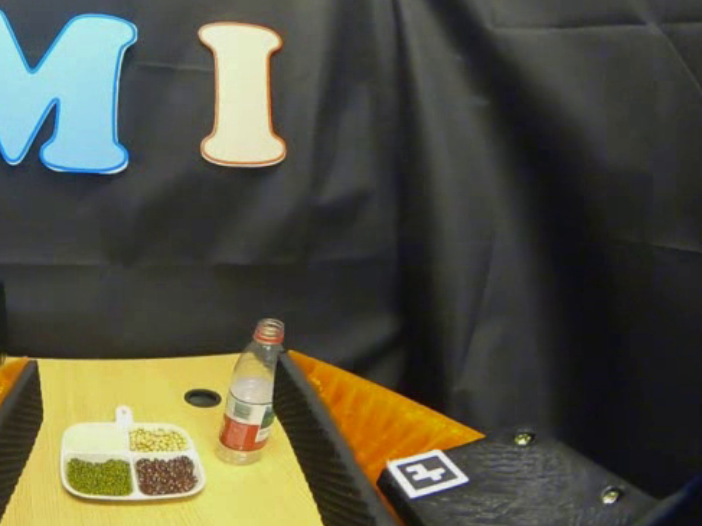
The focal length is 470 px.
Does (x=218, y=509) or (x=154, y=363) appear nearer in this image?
(x=218, y=509)

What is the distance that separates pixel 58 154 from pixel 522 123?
844mm

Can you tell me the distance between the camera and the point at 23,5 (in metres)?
0.473

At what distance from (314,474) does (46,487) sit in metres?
0.404

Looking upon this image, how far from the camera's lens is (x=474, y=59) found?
88.0 cm

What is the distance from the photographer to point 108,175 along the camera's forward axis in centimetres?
62.6

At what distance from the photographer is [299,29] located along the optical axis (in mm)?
810

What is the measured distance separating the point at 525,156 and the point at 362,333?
19.99 inches

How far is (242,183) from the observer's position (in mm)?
778

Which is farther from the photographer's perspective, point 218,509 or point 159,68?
point 159,68

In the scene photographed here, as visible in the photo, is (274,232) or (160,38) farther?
(274,232)

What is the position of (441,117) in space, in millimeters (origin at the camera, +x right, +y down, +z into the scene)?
(207, -320, 923)

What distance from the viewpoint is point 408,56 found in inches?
37.08

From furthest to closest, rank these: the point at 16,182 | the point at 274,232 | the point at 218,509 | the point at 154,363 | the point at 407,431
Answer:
the point at 274,232 > the point at 154,363 > the point at 16,182 > the point at 218,509 > the point at 407,431

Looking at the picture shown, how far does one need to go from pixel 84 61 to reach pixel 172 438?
2.077ft

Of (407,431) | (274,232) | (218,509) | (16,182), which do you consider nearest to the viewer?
(407,431)

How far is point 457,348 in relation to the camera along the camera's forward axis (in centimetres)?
91.1

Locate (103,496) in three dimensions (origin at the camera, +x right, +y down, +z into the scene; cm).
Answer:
(-20.0, 27.4, 35.9)

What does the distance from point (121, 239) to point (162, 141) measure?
0.193m

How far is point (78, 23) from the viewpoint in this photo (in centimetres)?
53.8

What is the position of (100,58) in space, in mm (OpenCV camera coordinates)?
(-373, -362, 575)

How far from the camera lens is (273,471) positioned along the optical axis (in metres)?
0.487

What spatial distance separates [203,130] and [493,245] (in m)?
0.607
